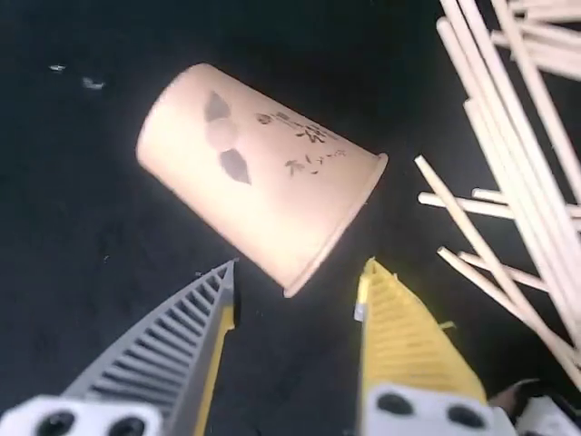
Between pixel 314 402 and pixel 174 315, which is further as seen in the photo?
pixel 314 402

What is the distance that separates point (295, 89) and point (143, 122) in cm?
7.9

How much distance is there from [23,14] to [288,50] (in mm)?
135

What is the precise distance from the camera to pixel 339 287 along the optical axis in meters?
0.222

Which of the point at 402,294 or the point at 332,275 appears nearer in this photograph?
the point at 402,294

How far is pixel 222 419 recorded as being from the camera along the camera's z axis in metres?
0.255

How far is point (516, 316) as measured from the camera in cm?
21.7

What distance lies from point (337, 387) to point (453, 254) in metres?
0.101

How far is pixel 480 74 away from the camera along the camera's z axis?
0.609 feet

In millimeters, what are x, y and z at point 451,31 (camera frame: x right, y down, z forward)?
(76, -80, 184)

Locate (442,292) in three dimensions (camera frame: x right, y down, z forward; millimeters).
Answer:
(85, 42, 217)

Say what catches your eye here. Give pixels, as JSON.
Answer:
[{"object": "paper cup", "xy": [259, 186]}]

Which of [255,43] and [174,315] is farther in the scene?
[255,43]

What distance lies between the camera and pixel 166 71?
0.662 feet

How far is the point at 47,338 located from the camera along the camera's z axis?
25.6cm

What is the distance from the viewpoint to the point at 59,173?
0.223 meters

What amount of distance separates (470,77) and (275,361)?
17.9cm

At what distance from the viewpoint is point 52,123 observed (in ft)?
0.714
